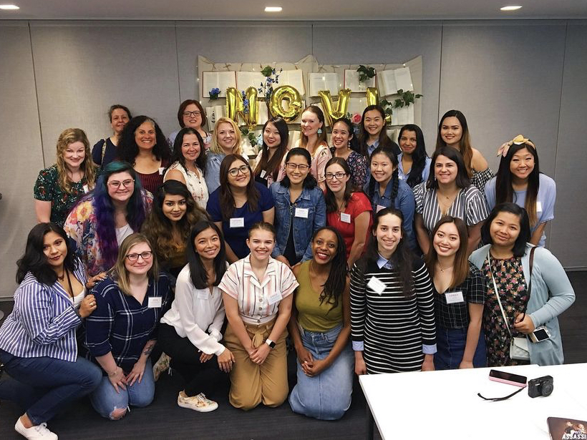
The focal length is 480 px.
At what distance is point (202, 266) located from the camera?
3000 millimetres

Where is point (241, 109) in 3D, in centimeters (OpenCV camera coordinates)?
(-51, -108, 468)

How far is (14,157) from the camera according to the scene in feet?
15.3

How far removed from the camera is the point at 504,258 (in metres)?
2.68

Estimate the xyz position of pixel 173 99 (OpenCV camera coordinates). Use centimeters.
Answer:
(-118, -119, 471)

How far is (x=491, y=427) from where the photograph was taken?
178 cm

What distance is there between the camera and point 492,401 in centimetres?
193

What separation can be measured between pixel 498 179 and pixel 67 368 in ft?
9.91

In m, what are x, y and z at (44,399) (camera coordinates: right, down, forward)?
(-1.45, 1.04, 2.77)

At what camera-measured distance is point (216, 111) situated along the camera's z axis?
15.3 feet

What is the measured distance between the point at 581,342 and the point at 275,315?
2.53 meters

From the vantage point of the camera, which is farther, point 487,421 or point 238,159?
point 238,159

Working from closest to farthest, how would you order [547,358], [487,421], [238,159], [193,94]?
[487,421], [547,358], [238,159], [193,94]

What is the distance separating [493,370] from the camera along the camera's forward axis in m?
2.10

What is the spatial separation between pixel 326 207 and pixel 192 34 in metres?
2.39

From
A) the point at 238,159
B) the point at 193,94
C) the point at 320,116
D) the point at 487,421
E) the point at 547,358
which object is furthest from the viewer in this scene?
the point at 193,94

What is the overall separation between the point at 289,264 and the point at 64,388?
1.66 meters

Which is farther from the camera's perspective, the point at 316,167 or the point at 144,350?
the point at 316,167

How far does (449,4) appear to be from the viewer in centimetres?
415

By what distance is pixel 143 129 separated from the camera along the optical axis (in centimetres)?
369

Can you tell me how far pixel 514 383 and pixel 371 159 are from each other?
1.80 metres

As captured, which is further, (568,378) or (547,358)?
(547,358)

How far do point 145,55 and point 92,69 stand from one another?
1.70ft
